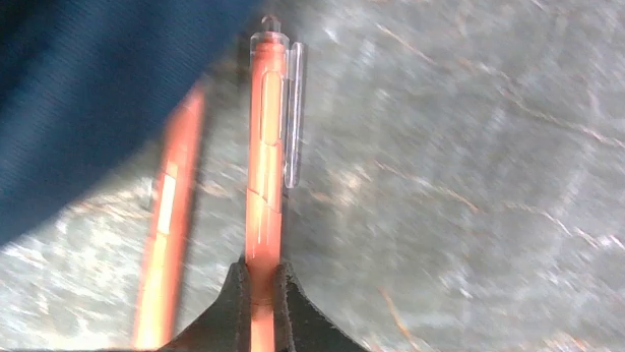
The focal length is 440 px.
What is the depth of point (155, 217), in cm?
15.0
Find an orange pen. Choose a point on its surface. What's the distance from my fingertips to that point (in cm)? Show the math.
Where the fingertips would meet: at (265, 271), depth ≈ 15.0 cm
Orange pen: at (169, 228), depth ≈ 14.8 cm
Forward = object depth - fingertip depth = 14.8 - 15.0 = -0.2 cm
Right of the fingertips ≈ -3.2 cm
Down from the fingertips ≈ -1.5 cm
Total distance = √(forward² + right² + down²) = √((-0.2)² + (-3.2)² + (-1.5)²) = 3.5 cm
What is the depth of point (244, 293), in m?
0.11
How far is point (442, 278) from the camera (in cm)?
15.4
